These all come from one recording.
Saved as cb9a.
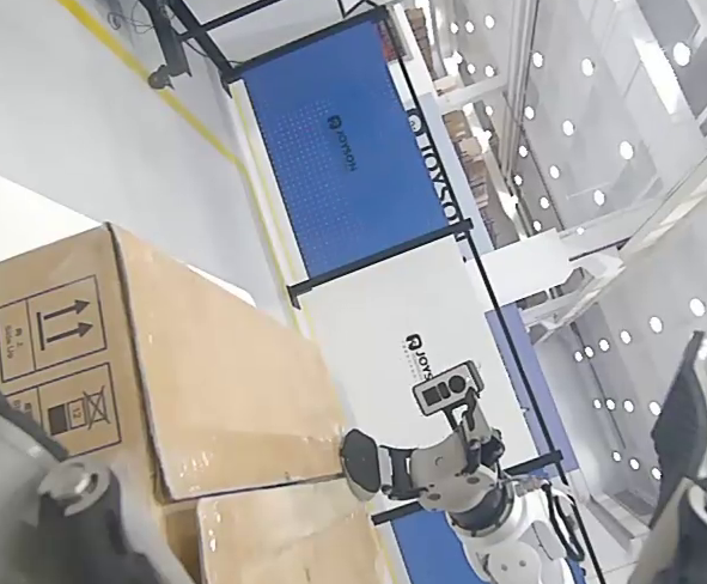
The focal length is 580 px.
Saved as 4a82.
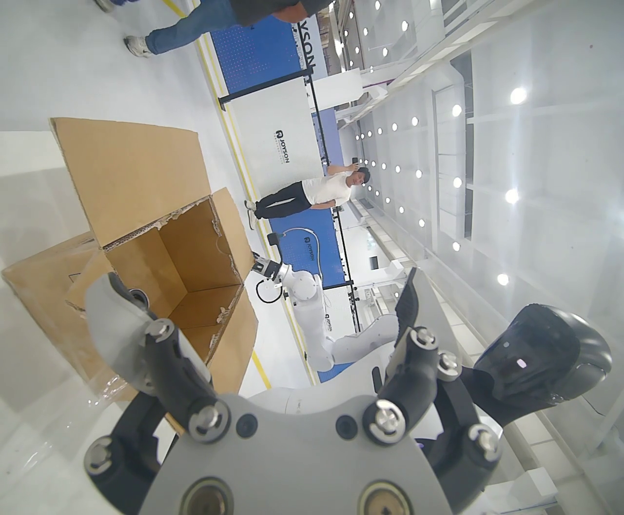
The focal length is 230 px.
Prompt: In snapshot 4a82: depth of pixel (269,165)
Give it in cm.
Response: About 298 cm from the camera.

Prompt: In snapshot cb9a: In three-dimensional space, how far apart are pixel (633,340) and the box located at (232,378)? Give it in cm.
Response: 798 cm or so.

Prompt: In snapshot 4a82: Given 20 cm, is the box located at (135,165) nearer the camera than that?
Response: no

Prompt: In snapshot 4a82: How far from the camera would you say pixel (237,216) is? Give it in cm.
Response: Maybe 62 cm.

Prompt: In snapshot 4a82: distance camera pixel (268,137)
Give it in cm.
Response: Depth: 282 cm.

